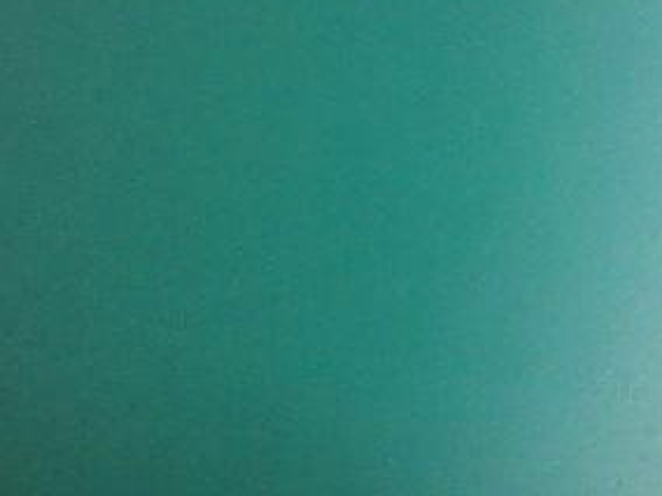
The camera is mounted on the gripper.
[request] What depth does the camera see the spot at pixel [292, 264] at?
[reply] About 0.397 m
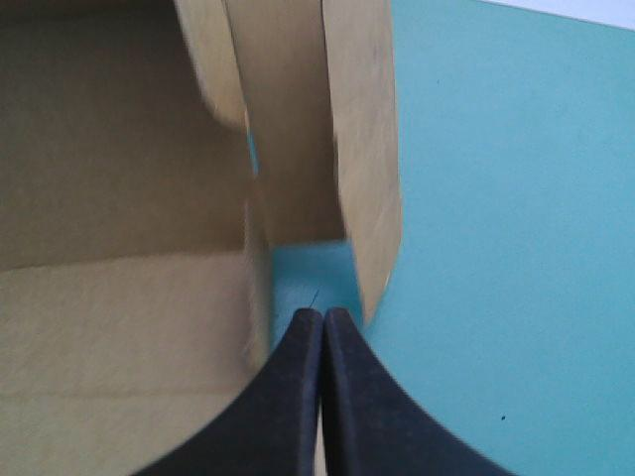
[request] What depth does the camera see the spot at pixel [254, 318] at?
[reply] About 0.335 m
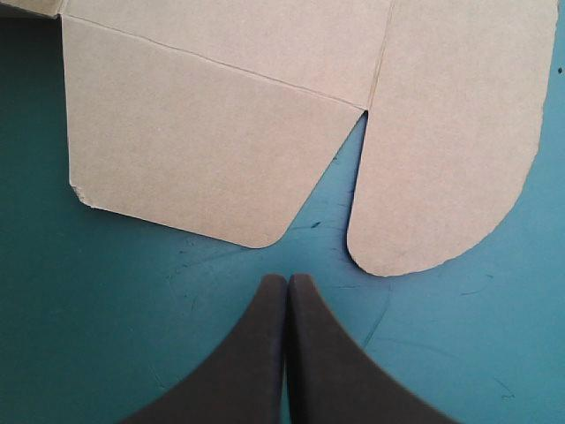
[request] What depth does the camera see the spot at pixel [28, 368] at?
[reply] About 0.237 m
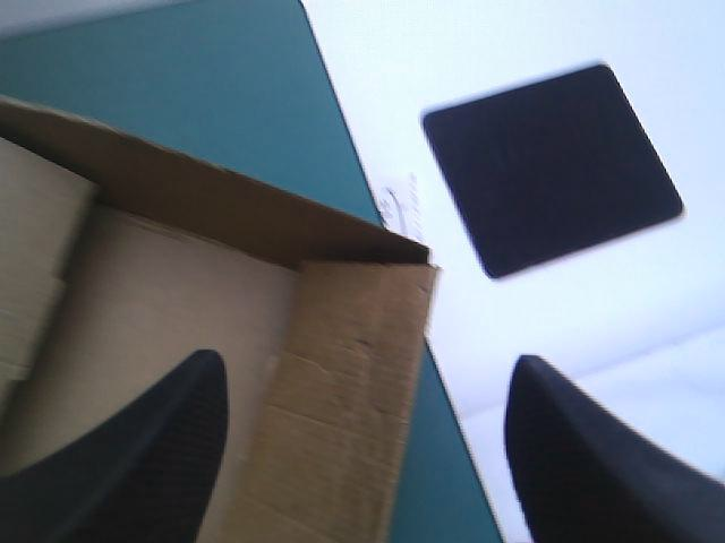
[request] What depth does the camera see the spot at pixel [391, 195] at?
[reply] About 0.398 m
